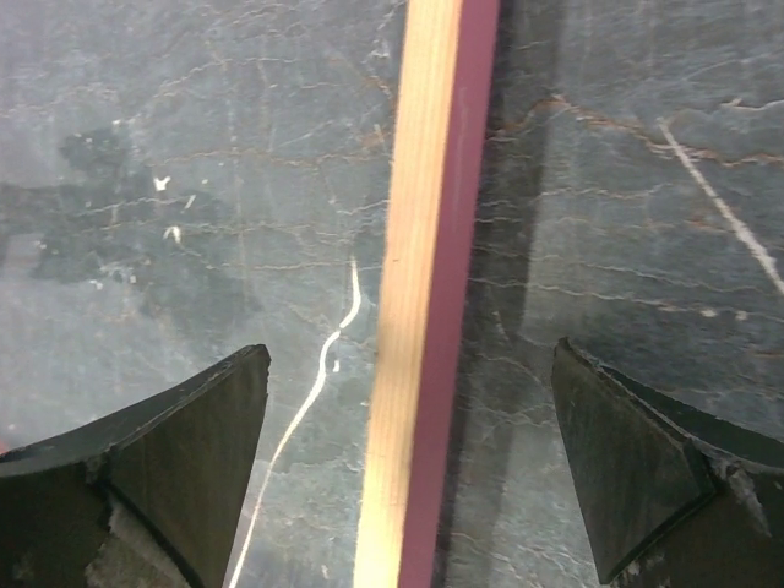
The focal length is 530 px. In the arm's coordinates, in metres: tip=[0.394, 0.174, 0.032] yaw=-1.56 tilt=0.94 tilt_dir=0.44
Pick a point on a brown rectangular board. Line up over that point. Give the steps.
Brown rectangular board: pixel (408, 511)
Where the gripper would land: (433, 348)
Error right in the picture: about -0.010 m
Error up in the picture: about -0.054 m
Picture right, in the arm's axes = (cos(yaw), sin(yaw)) = (cos(-1.56), sin(-1.56)) = (0.011, -1.000)
Picture up, in the arm's axes = (-sin(yaw), cos(yaw)) = (1.000, 0.011)
Move = error right * picture right + error up * picture up = -0.010 * (0.011, -1.000) + (-0.054) * (1.000, 0.011) = (-0.054, 0.009) m
New position = tip + move = (0.394, 0.174) + (-0.054, 0.009) = (0.340, 0.183) m
Distance to move = sqrt((-0.054)^2 + 0.009^2) = 0.055 m
Already lined up (within 0.02 m)? 0.055 >= 0.02, so no
